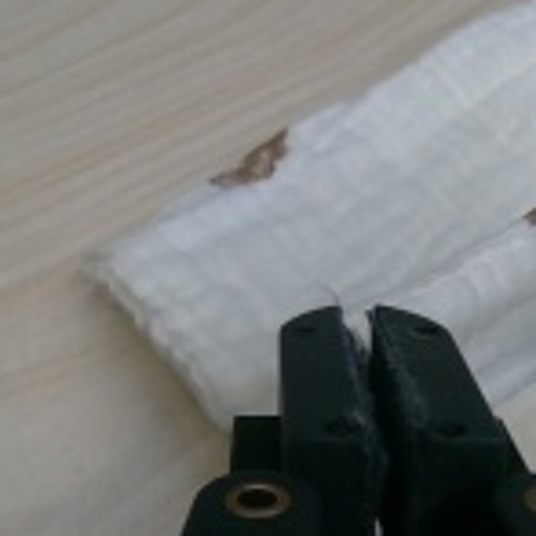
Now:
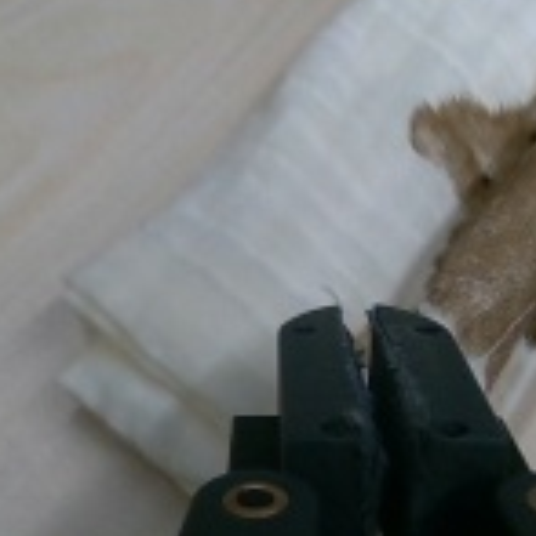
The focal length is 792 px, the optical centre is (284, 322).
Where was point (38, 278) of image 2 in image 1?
hidden
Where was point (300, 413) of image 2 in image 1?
on the gripper
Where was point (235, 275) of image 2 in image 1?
hidden
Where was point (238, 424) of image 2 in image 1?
on the gripper
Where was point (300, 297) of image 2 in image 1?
out of view
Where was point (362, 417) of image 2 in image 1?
on the gripper
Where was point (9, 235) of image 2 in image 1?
hidden
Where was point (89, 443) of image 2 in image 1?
out of view
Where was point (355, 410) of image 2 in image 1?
on the gripper
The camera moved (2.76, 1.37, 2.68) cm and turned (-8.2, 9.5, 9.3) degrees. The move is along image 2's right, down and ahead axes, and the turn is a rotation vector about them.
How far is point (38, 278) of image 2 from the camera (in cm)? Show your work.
In image 1: hidden, so can't triangulate
Estimated depth ≈ 14.2 cm
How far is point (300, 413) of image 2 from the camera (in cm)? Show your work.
In image 1: it moves with the camera, so can't triangulate
Estimated depth ≈ 8.0 cm
